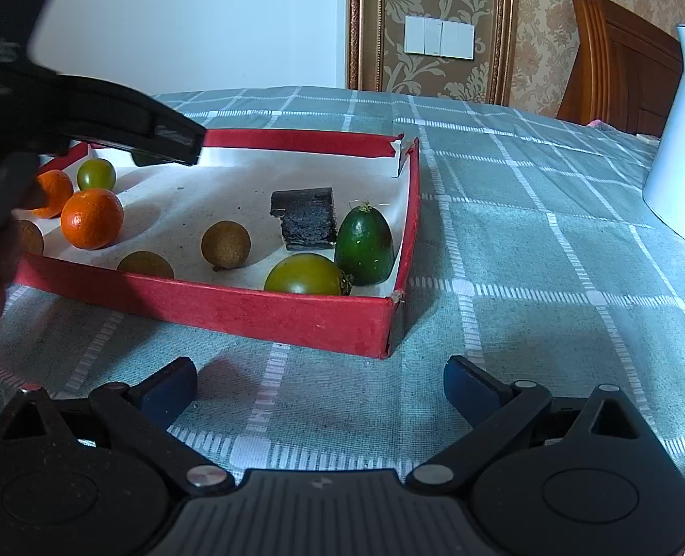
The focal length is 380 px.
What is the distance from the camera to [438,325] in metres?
0.183

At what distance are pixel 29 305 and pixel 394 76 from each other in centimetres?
83.0

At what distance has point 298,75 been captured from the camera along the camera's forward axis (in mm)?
826

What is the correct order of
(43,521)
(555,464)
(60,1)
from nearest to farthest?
(43,521), (555,464), (60,1)

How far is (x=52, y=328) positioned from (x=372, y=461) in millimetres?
177

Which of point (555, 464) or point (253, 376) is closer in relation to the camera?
point (555, 464)

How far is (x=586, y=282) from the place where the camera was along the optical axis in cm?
21.3

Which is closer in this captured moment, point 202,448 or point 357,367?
point 202,448

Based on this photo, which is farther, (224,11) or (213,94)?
(224,11)

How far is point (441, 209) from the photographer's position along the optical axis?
0.274 m

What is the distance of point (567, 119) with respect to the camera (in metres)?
0.901

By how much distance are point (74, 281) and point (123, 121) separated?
103 mm

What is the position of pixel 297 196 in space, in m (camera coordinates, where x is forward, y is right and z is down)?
(0.208, -0.024, -0.045)

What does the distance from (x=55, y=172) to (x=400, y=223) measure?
27.4 centimetres

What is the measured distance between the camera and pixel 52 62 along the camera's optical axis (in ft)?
2.143

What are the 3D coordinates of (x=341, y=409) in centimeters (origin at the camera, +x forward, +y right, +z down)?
(14.5, 0.0, 5.2)

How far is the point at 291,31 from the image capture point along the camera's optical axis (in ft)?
2.483

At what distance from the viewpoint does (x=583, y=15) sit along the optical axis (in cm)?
70.4

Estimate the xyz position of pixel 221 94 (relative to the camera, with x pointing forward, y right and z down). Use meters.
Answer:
(0.571, -0.201, -0.309)

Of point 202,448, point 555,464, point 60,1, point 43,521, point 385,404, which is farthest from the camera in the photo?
point 60,1

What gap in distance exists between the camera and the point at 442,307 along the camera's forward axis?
194 mm

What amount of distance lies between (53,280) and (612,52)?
1245mm

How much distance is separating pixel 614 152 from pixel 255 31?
78.0 cm
